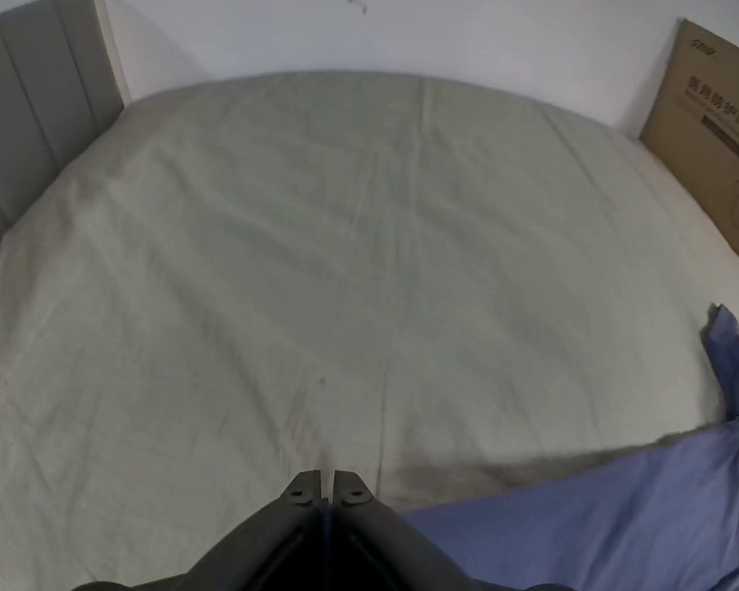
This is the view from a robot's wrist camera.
The spot at (425, 480) is at a depth of 16 cm.
Seen from the camera, the spot at (414, 214) lies at a depth of 29 cm.
The estimated depth of the spot at (290, 390) from the camera is 18 cm.
As for the spot at (391, 214) and the spot at (364, 85), the farther away is the spot at (364, 85).
The range from the camera to the spot at (568, 346) is 22 cm.
